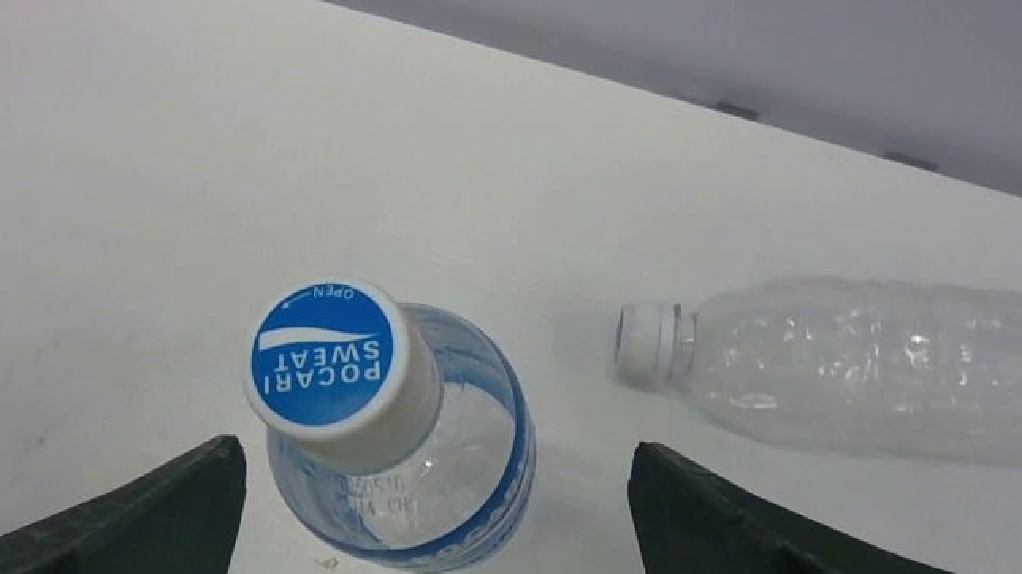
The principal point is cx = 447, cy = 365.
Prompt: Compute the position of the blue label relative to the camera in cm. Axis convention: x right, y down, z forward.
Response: -2.0, -0.5, 11.3

